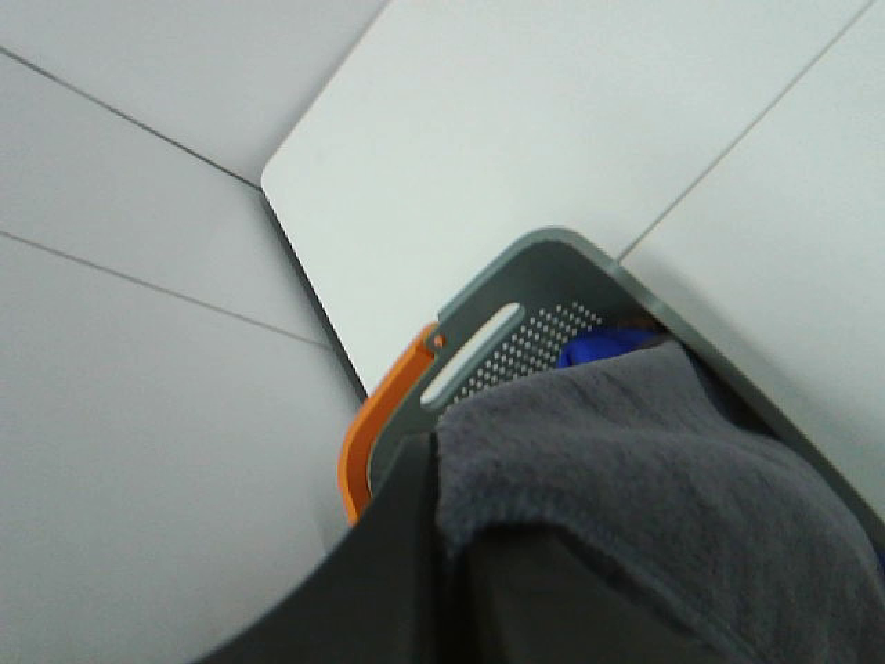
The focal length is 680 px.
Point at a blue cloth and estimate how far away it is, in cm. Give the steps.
Location: (603, 342)
Edge pixels: (560, 353), (650, 331)
Size in pixels = √((650 − 560)² + (353 − 331)²) = 93 px
Physical size ≈ 7.1 cm
Distance from the camera = focal length × physical size ÷ size in pixels = 680 × 7.1 ÷ 93 = 51.9 cm
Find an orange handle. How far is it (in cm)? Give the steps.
Location: (412, 363)
Edge pixels: (343, 499), (418, 334)
Size in pixels = √((418 − 343)² + (499 − 334)²) = 181 px
Physical size ≈ 13.9 cm
Distance from the camera = focal length × physical size ÷ size in pixels = 680 × 13.9 ÷ 181 = 52.2 cm
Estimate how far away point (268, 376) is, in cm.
74.7
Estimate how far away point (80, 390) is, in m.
0.56
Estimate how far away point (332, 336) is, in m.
0.90
